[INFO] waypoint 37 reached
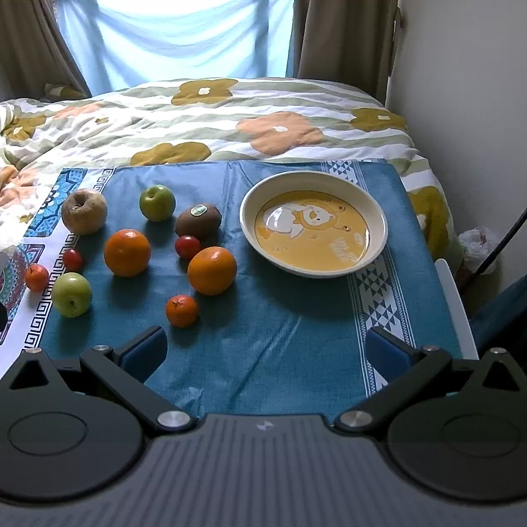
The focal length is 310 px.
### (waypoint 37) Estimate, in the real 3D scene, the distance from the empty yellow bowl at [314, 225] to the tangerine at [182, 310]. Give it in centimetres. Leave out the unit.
22.2

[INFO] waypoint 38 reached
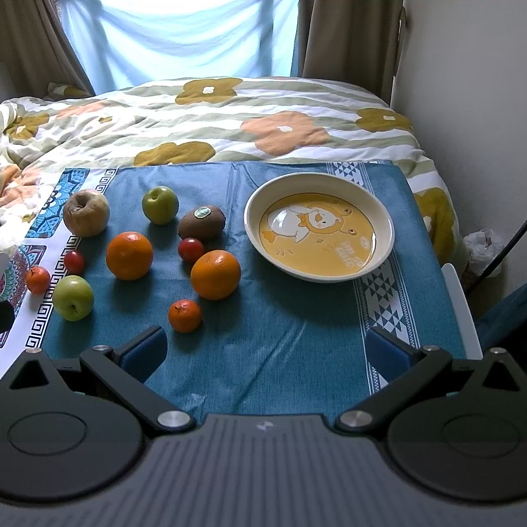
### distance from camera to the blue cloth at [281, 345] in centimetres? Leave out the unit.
32.6

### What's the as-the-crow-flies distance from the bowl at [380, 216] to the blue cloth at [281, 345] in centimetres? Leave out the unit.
23.3

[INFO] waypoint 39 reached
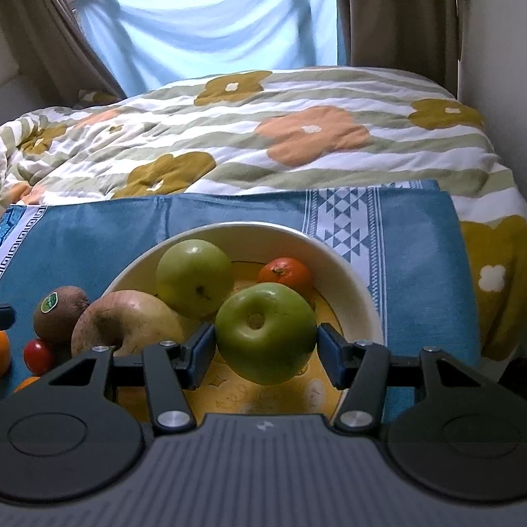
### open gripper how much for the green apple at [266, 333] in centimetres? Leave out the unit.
4.7

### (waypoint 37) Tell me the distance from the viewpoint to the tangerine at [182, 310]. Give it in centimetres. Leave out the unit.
32.6

